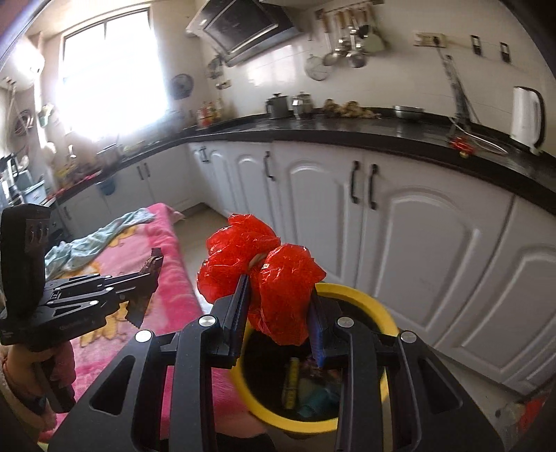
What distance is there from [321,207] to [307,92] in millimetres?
872

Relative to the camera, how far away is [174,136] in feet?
5.917

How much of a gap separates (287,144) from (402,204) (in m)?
0.429

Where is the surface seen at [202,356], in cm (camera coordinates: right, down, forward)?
(-2.6, 4.5, 6.2)

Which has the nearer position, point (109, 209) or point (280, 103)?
point (280, 103)

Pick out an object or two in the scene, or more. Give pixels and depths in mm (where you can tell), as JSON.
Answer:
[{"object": "pale blue cloth", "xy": [94, 243], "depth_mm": 536}, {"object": "wrapper", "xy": [138, 308], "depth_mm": 162}, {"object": "pink blanket", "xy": [167, 250]}, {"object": "bin", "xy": [379, 306], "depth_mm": 318}, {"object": "crumpled red bag", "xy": [264, 268]}]

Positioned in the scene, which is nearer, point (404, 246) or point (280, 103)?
point (404, 246)

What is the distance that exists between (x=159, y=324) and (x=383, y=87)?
3.901 ft

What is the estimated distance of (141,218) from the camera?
658 millimetres

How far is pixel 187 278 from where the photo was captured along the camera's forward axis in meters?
0.414

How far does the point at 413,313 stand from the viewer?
559 mm

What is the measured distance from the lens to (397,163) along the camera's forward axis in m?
0.426

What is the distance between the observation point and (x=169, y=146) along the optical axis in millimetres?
1554

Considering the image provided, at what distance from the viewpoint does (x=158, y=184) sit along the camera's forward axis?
1.604 metres

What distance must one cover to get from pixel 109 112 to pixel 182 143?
0.986m

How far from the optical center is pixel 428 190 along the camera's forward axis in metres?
0.387

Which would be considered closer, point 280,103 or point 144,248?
point 144,248

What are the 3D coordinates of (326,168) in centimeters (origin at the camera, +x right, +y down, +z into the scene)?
(15.3, -18.3, 61.6)
